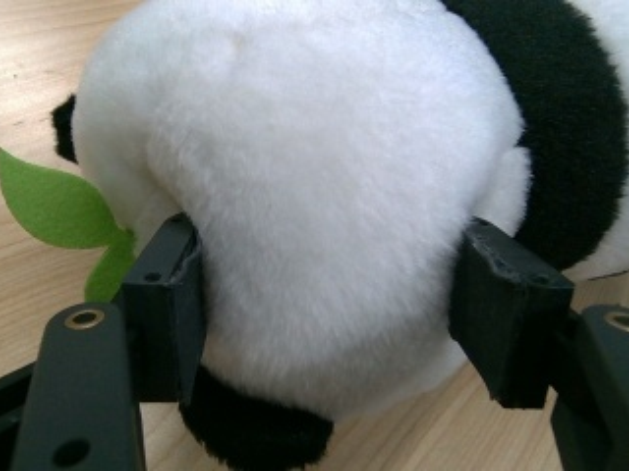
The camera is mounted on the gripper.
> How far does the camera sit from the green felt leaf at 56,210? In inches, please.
6.3in
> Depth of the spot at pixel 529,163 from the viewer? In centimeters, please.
11.5cm
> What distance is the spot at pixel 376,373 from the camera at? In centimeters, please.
9.0cm
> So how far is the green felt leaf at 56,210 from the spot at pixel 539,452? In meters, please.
0.206m
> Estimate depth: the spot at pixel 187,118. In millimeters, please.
86mm
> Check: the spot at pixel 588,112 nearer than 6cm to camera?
no
